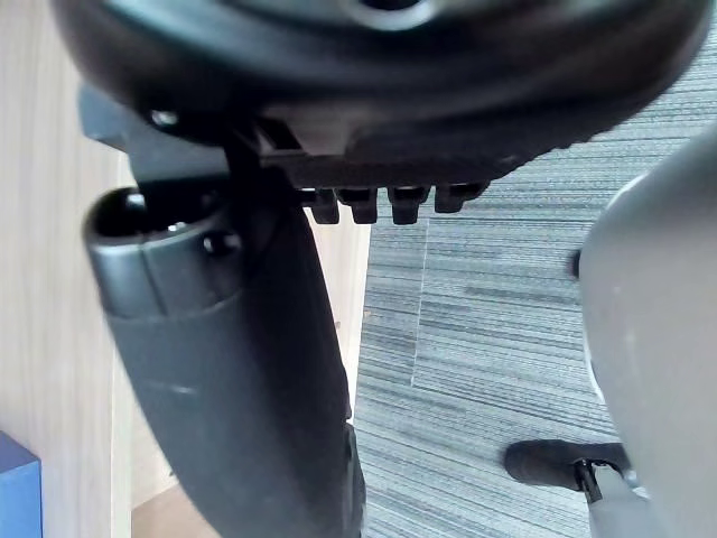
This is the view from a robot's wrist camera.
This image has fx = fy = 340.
1. The point at (347,152) — depth?
about 2.2 inches
2. Is it the point at (22,335) or the point at (688,160) that's farther from the camera?
the point at (22,335)
3. depth of the point at (539,312) relative to the point at (197,473), how much more
about 19.0 inches
4. Determine whether the point at (623,291) is located at a distance greater than 10 inches from the camera. Return a boolean.
false
5. What's the depth to the point at (22,497)?
about 10.6 inches
6. Can you measure the point at (688,160) to the point at (623,291)?
about 2.5 inches
7. What is the direct line distance between the point at (347,152) and the point at (22,497)?
about 16.2 inches
8. I'm wondering how far the point at (22,335) is from the point at (539,312).
about 24.7 inches
